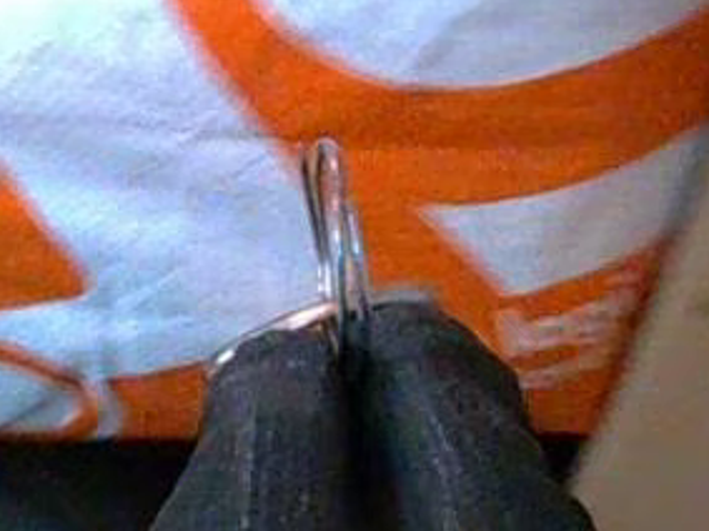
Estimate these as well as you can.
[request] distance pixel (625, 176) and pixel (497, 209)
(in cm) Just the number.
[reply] 3.1
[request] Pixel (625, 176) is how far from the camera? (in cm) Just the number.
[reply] 24.9
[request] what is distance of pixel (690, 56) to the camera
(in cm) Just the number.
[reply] 23.3
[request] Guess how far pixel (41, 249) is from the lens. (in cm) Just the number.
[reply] 26.3
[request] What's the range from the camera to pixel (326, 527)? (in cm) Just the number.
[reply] 6.6
